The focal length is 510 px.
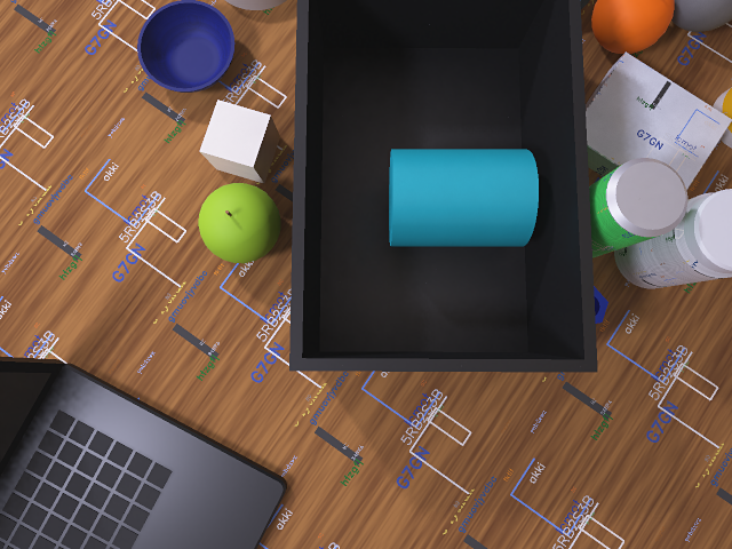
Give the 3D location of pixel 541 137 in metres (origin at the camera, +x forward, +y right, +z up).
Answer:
(0.412, 0.143, 0.111)

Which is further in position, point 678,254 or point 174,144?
point 174,144

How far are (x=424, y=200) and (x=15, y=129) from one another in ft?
1.295

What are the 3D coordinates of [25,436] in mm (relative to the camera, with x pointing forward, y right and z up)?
(429, -289, -138)

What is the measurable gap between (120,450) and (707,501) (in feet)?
1.646

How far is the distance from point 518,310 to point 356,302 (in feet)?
0.474

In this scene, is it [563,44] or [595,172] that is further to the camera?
[595,172]

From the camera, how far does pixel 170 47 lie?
1.560 feet

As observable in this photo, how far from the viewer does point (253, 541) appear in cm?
41.9

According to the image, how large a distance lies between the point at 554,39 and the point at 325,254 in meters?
0.251

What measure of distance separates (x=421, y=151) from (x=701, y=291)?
28.9 centimetres

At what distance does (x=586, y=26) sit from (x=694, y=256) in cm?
25.9

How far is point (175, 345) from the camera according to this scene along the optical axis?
44.9 centimetres

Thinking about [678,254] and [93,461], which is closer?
[678,254]

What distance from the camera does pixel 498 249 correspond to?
45.5cm

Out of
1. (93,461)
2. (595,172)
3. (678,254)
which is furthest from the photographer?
(595,172)

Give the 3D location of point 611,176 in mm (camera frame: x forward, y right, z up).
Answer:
(331, 161, 64)

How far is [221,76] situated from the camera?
0.449 meters

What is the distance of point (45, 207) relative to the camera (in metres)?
0.464

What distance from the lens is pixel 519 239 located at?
385 mm

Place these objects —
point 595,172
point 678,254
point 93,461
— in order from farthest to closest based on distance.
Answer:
point 595,172 > point 93,461 > point 678,254

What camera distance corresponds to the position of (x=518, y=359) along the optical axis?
0.328m

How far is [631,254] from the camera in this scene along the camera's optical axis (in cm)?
42.1
